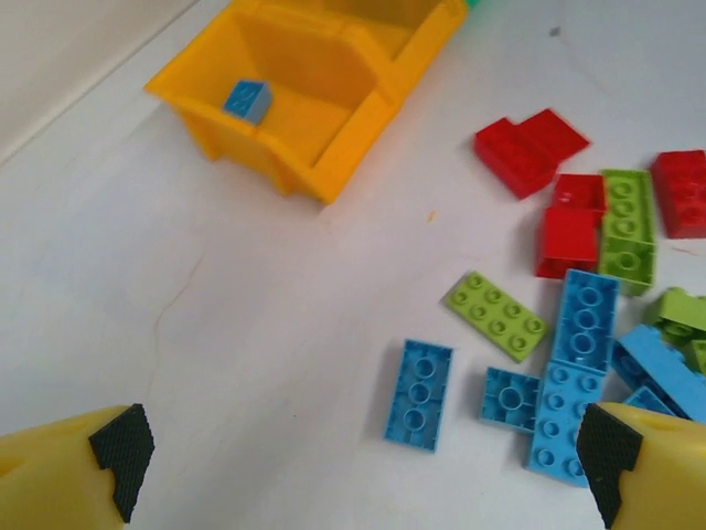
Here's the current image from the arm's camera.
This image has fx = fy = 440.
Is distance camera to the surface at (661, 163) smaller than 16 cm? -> Nope
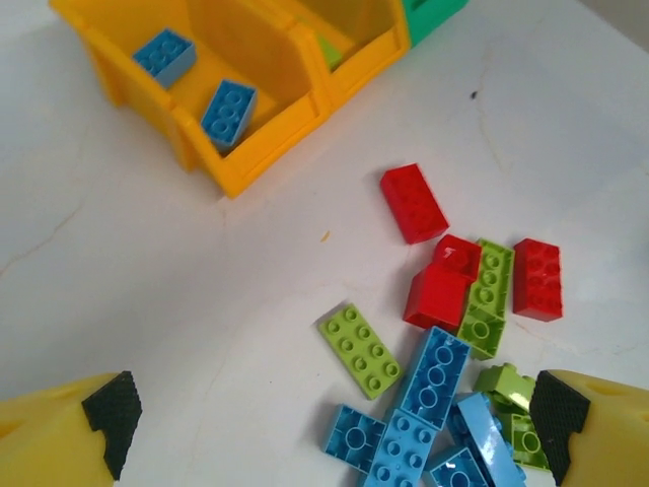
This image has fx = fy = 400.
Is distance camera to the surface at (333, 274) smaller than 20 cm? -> Nope
